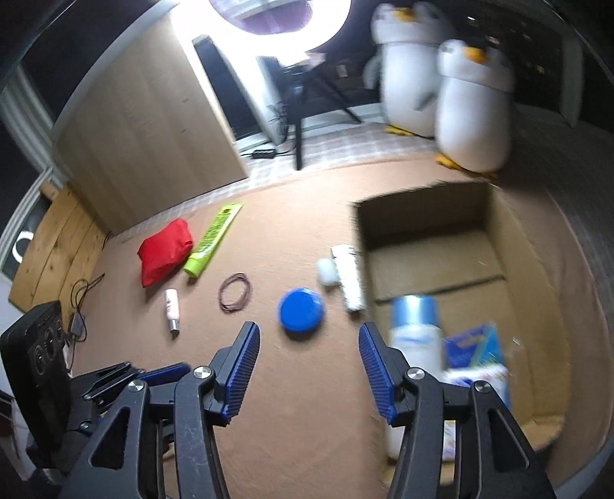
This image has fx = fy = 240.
Q1. What's the range from the camera to the spot at [317, 228]?
A1. ~322 mm

Q2. How far back from the lens is the spot at [351, 284]?
A2. ~253 mm

Q3. Estimate, in the real 3D scene, the distance from the spot at [159, 263] to the spot at [330, 294].
A3. ~296 mm

